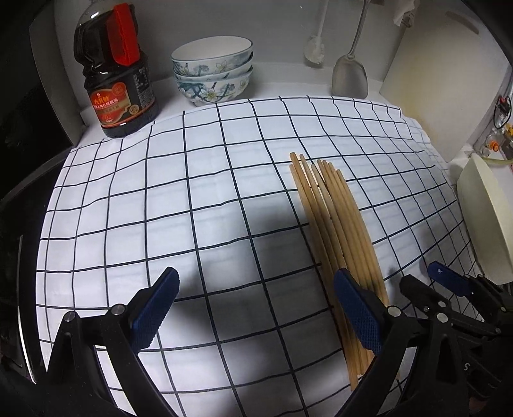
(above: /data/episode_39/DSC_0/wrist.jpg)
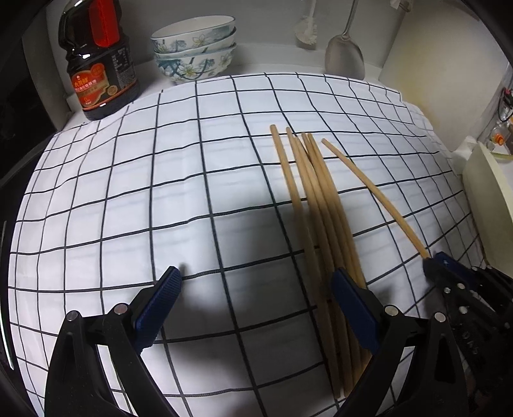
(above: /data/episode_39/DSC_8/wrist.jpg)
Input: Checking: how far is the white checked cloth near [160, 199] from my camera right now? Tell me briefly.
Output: Looks like 139 millimetres.
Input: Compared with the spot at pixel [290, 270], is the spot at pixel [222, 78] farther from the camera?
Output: Yes.
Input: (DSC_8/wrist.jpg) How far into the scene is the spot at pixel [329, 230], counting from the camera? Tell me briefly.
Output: Depth: 137 millimetres.
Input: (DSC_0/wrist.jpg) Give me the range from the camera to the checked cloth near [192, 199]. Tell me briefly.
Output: That's 182 millimetres.
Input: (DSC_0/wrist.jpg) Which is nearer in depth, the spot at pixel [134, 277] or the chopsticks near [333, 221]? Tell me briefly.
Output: The spot at pixel [134, 277] is in front.
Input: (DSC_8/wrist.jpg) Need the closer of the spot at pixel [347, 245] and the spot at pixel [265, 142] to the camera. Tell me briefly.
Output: The spot at pixel [347, 245] sits closer.
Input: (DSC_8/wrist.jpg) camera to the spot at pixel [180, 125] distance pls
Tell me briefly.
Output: Roughly 178 millimetres.
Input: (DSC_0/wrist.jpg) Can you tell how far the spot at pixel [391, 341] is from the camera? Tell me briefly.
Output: It's 47 millimetres away.
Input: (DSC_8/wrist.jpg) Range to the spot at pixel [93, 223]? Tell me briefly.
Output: Depth: 123 millimetres.
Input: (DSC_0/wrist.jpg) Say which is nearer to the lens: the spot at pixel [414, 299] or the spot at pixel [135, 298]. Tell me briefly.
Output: The spot at pixel [135, 298] is closer.
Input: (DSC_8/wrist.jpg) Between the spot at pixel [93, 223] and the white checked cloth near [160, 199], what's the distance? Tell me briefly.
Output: They're about 67 millimetres apart.
